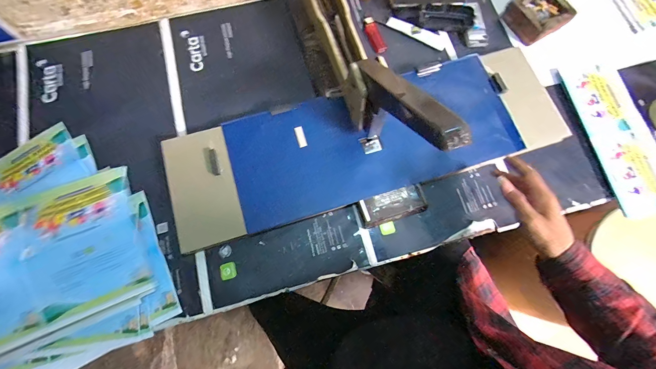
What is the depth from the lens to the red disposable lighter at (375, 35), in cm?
56.6
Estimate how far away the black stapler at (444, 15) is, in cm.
55.3
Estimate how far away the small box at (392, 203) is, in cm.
47.4
